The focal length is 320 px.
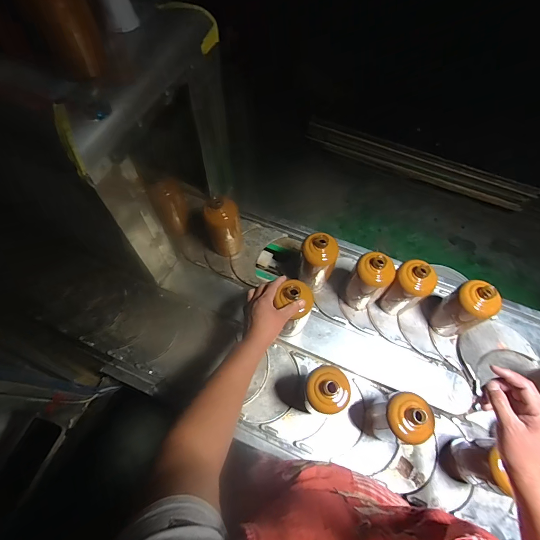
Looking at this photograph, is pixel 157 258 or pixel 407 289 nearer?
pixel 407 289

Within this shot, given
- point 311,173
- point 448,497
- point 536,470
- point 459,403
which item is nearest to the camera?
point 536,470

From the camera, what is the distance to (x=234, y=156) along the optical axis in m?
0.901

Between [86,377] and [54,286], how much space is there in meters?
0.245

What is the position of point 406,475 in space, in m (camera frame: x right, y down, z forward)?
(0.273, 0.409, 0.644)

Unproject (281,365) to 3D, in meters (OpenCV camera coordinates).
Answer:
(0.027, 0.216, 0.733)

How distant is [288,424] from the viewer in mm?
678

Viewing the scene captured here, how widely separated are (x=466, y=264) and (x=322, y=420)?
4.600 feet

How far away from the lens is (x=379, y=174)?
70.45 inches

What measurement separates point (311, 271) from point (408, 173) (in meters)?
1.382

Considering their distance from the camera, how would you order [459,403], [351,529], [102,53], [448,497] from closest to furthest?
[351,529] < [102,53] < [448,497] < [459,403]

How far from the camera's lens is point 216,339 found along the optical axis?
2.451 feet

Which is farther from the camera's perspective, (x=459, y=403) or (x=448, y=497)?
(x=459, y=403)

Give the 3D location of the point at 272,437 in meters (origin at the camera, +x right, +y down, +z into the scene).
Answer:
(0.005, 0.346, 0.666)

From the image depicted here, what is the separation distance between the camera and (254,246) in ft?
2.843

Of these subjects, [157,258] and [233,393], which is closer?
[233,393]

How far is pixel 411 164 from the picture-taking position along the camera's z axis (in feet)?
5.868

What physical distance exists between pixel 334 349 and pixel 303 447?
0.709 ft

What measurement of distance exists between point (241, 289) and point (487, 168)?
156.2cm

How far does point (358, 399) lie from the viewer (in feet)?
2.300

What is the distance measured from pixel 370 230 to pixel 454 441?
1.279 m

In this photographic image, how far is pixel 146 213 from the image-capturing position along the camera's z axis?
64.0 cm

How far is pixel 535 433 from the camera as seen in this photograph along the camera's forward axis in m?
0.400
